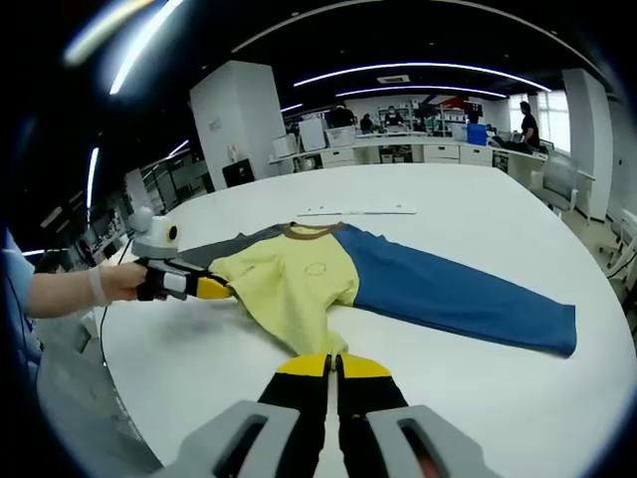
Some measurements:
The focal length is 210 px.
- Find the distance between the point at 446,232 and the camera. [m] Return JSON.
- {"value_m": 0.339}
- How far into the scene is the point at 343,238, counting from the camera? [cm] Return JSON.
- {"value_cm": 37.8}
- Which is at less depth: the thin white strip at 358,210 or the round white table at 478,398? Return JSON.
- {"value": "round white table"}
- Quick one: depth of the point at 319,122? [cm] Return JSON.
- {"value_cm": 204.7}
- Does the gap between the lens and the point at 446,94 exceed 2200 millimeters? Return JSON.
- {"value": true}
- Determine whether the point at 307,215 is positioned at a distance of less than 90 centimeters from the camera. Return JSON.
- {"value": true}
